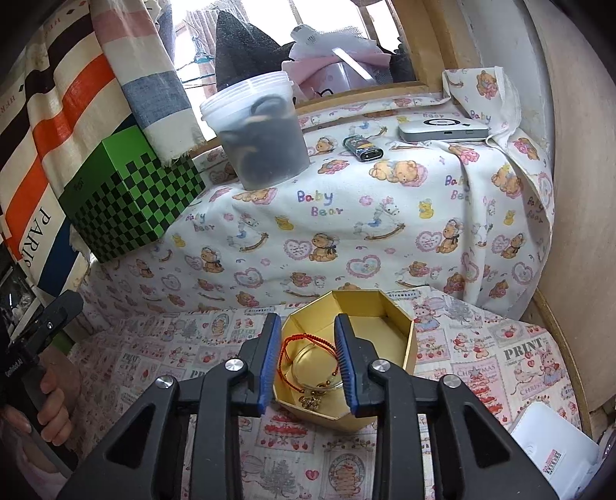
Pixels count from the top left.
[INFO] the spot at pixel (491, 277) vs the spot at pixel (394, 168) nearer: spot at pixel (394, 168)
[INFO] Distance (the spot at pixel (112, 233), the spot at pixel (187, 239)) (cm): 11
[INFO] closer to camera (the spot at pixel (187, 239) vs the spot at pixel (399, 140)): spot at pixel (399, 140)
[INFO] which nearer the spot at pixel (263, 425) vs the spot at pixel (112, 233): spot at pixel (263, 425)
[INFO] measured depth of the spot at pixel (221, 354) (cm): 25
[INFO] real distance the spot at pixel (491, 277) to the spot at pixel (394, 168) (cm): 19
